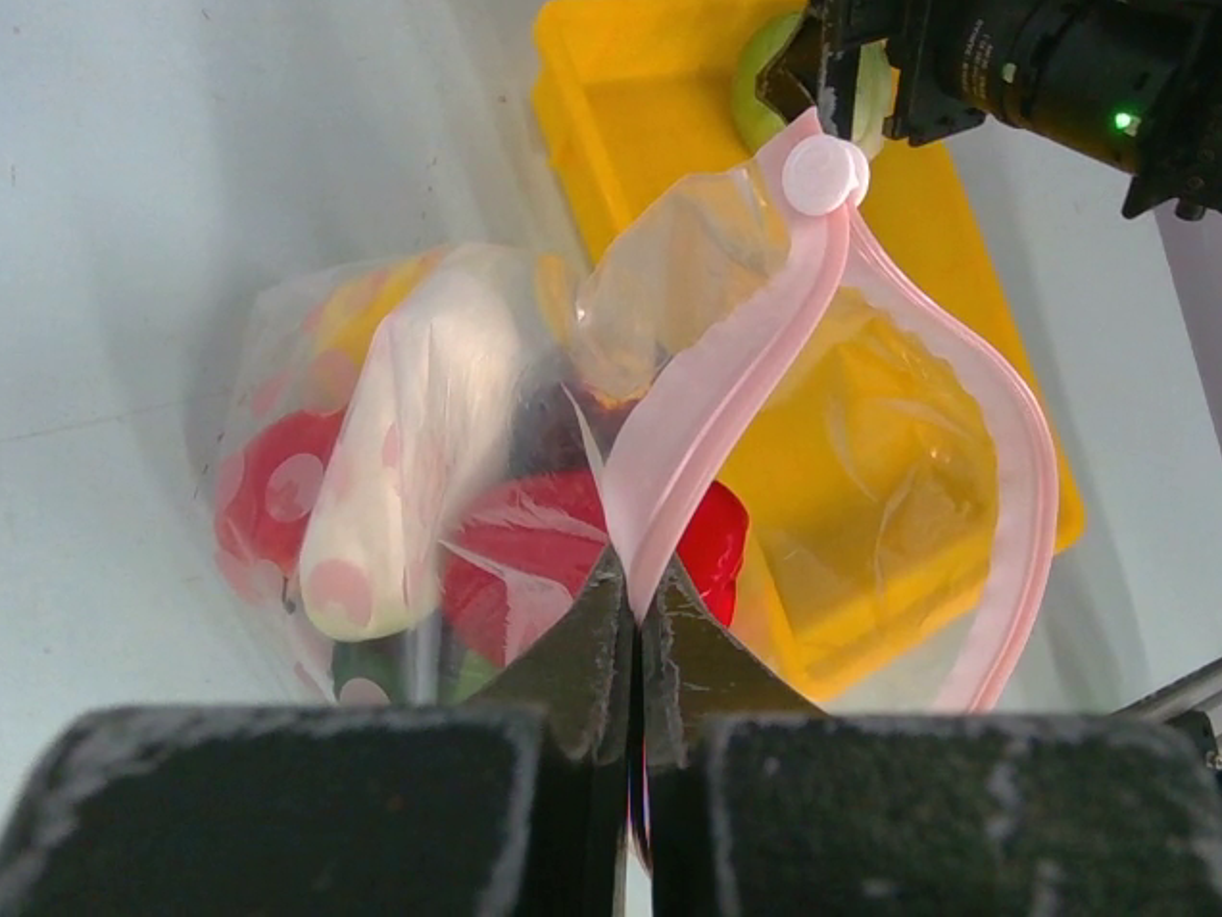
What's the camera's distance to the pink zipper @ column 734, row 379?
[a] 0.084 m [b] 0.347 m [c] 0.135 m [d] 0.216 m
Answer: c
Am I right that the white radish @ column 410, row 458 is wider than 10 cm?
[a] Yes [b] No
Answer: b
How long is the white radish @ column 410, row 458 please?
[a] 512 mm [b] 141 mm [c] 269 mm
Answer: b
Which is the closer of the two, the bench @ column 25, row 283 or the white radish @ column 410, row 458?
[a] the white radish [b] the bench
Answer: a
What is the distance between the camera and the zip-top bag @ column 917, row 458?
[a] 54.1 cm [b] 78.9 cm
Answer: a
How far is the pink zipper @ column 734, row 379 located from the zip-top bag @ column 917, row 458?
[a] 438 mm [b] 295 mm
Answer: a
